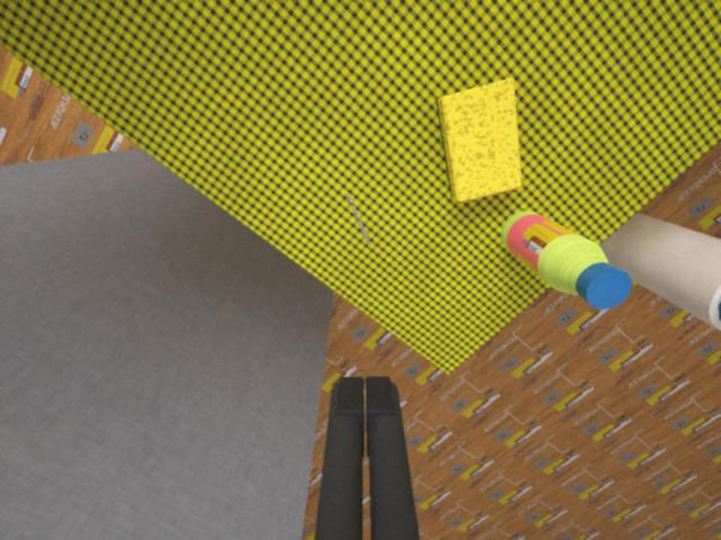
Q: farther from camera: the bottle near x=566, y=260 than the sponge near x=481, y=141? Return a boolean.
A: False
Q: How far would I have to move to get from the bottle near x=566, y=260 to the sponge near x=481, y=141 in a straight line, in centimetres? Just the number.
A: 12.1
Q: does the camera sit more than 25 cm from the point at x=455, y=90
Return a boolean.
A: True
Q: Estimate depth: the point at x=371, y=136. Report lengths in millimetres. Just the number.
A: 326
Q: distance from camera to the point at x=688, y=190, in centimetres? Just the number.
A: 111.8
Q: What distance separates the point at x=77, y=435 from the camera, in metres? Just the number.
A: 0.399
